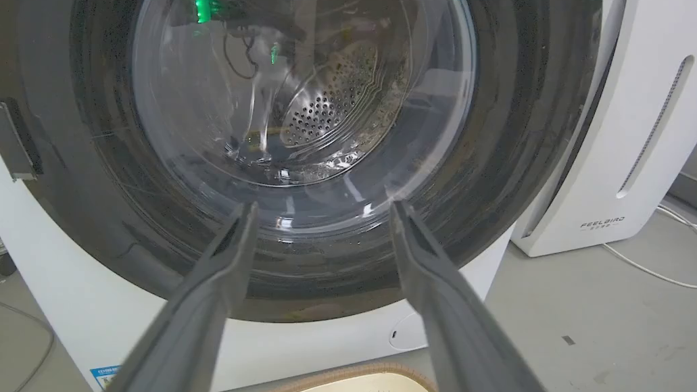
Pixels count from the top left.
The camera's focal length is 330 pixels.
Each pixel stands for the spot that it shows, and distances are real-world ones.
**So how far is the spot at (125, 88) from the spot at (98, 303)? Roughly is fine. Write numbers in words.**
twenty-five centimetres

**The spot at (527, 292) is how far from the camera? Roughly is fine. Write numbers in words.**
seventy-seven centimetres

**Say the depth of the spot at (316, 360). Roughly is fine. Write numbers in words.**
fifty-two centimetres

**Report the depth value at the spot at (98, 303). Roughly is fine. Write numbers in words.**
thirty-five centimetres

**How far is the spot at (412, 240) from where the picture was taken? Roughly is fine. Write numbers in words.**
eight centimetres

